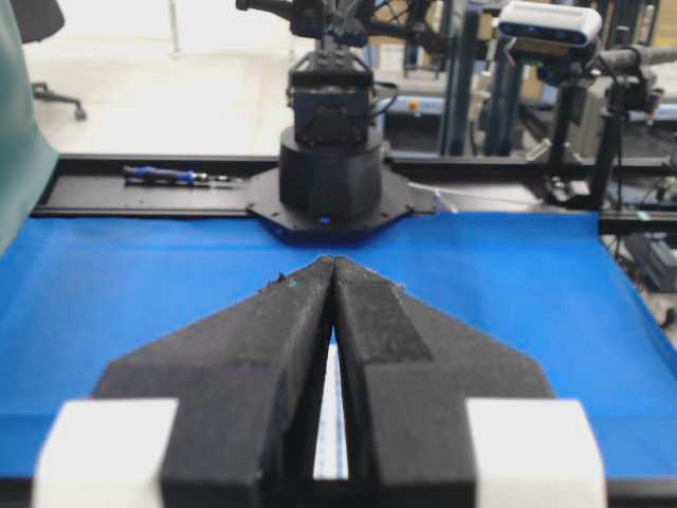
From the camera's viewpoint, is the point at (150, 26) closer in than the point at (426, 293)? Answer in JSON.
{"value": false}
From the camera's viewpoint, is the point at (556, 362) closer in than the point at (104, 25)? Answer in JSON.
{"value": true}
From the camera's viewpoint, is the point at (534, 200) closer in than the point at (578, 382)? Answer in JSON.
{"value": false}
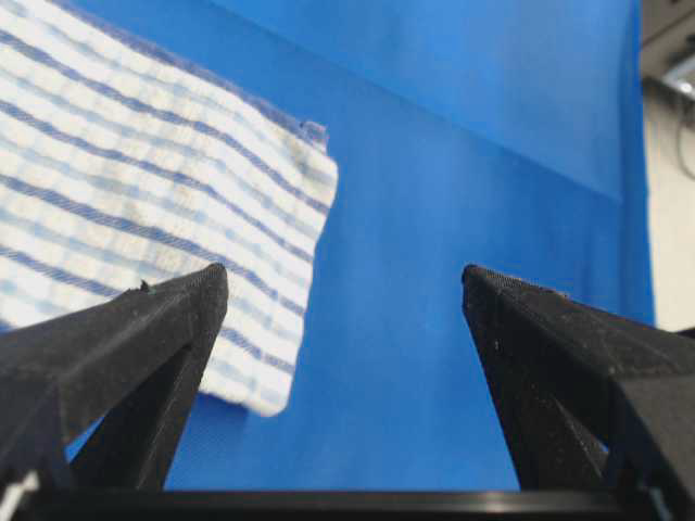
From the camera's viewpoint, is the point at (140, 186) closer in than the point at (576, 160)? Answer in JSON.
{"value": true}
From the camera's viewpoint, is the point at (457, 169) closer in than the point at (144, 338)? Answer in JSON.
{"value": false}
From the camera's viewpoint, is the point at (568, 47) closer in than the point at (464, 459)? Answer in JSON.
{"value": false}
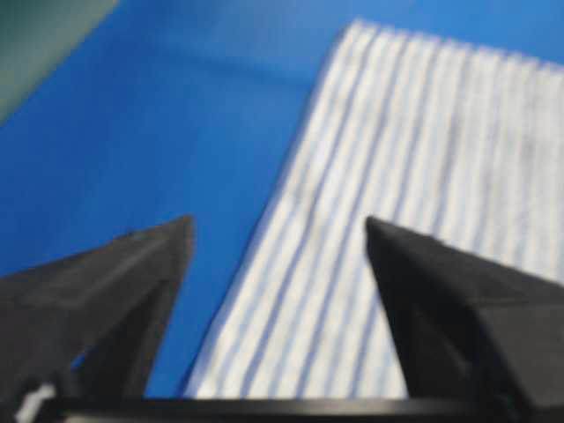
From the camera's viewpoint, is the point at (545, 369) closer in than the point at (149, 77)? Answer in JSON.
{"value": true}
From the camera's viewpoint, is the point at (519, 211) closer in than the point at (122, 289)? Answer in JSON.
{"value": false}
From the camera's viewpoint, is the point at (418, 62) closer in than the point at (329, 384)? Answer in JSON.
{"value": false}
